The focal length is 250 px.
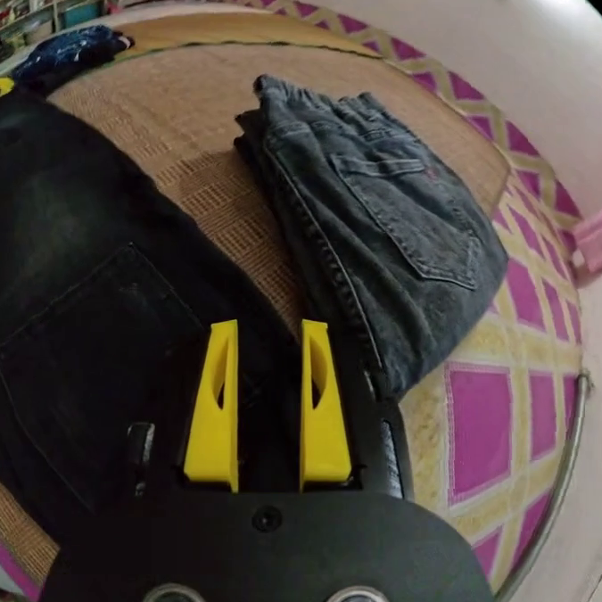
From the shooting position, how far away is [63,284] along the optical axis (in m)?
0.184

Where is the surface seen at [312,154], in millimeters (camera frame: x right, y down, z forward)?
(16, -160, 252)

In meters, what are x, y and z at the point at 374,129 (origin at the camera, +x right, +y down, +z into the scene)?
(0.111, -0.249, 0.317)

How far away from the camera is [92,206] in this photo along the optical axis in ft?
0.741

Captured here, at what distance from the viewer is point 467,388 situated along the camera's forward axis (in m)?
0.314

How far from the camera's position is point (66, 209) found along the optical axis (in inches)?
8.40

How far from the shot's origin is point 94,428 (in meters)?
0.151

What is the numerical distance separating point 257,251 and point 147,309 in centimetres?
13.5

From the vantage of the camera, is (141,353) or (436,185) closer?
(141,353)

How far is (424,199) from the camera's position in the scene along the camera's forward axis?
0.290 m

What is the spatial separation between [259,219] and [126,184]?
18.1cm

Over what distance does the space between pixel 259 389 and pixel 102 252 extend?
0.217 meters

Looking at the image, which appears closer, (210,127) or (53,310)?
(53,310)

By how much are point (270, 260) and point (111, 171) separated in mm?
257

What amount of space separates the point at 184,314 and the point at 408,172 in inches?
12.65

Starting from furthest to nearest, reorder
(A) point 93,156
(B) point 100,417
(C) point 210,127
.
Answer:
(C) point 210,127
(A) point 93,156
(B) point 100,417

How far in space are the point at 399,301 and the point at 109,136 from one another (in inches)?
19.00

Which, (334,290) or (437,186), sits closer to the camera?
(334,290)

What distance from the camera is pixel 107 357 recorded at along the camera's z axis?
7.03 inches

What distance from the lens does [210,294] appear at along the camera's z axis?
9.06 inches

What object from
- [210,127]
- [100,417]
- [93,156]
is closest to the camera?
[100,417]

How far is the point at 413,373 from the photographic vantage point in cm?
20.0

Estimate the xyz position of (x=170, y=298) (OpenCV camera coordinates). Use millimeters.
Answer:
(-123, -4, 217)
